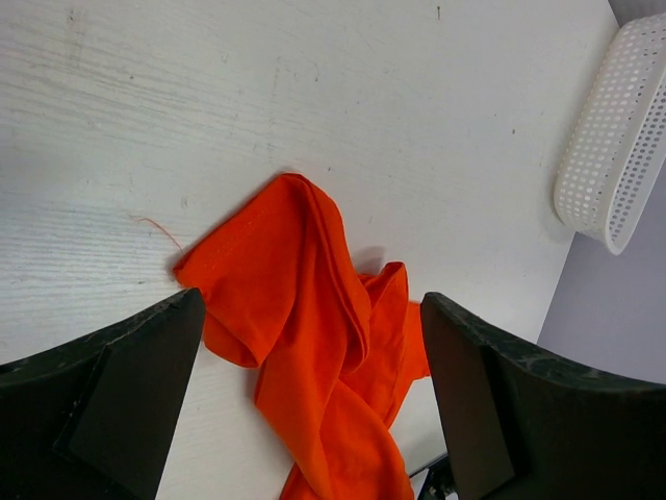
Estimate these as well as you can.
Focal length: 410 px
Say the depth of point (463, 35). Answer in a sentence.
Point (463, 35) lies at roughly 36.3 cm from the camera.
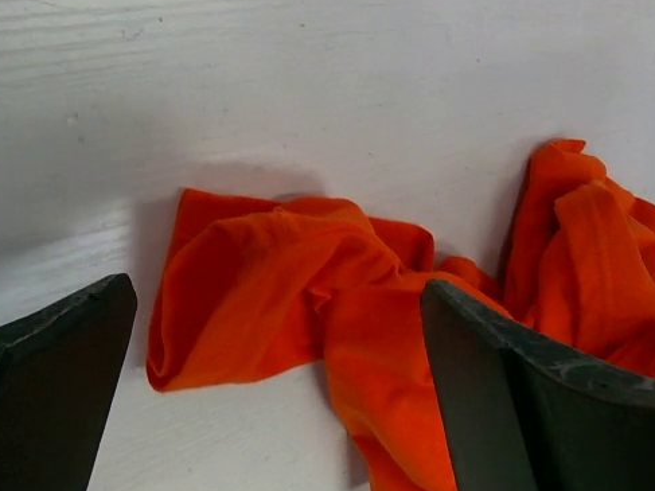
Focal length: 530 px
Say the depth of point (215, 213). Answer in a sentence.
Point (215, 213) lies at roughly 19.3 cm from the camera.
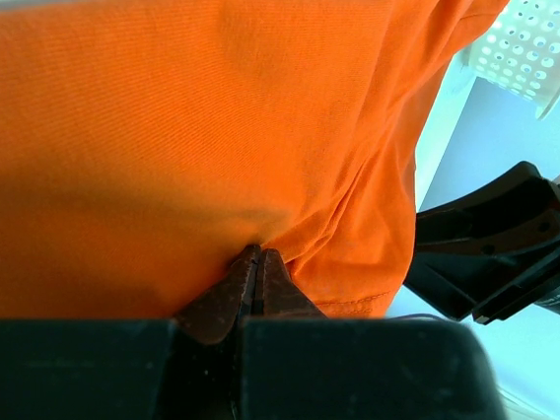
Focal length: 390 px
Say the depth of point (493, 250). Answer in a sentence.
Point (493, 250) lies at roughly 24.7 cm from the camera.
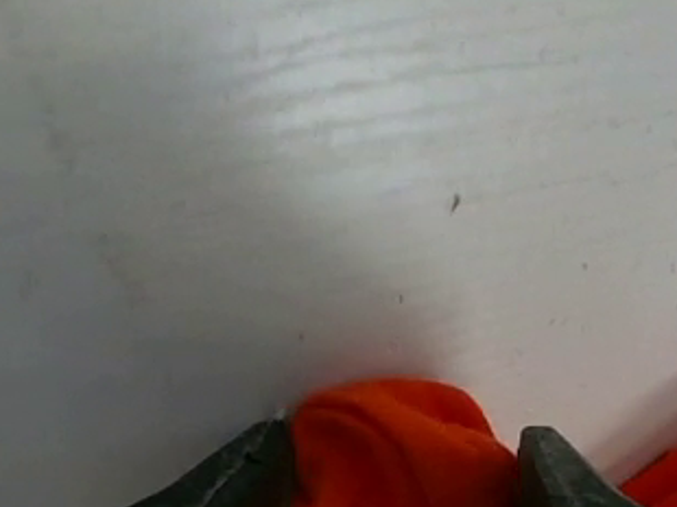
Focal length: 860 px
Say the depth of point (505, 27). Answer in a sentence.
Point (505, 27) lies at roughly 13.3 cm from the camera.
